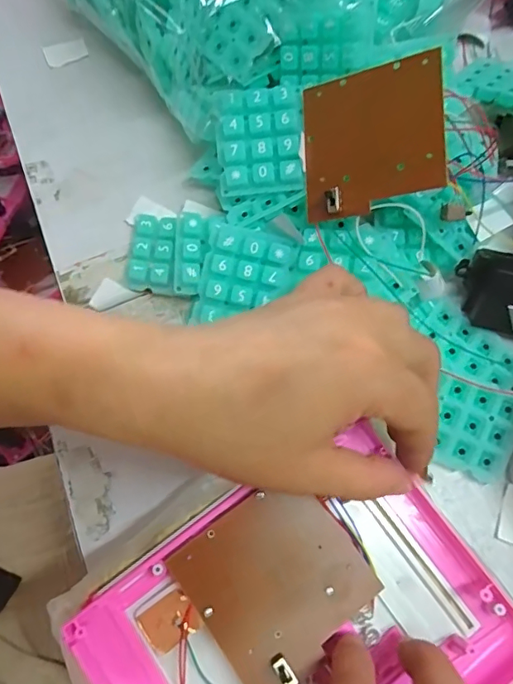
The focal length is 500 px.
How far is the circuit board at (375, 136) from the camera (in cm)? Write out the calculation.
Edge pixels: (439, 48), (309, 222)
Actual size ≈ 11.2 cm
Size in pixels = √((439 − 309)² + (222 − 48)²) = 217 px
Distance = focal length × actual size ÷ size in pixels = 500 × 11.2 ÷ 217 = 25.8 cm
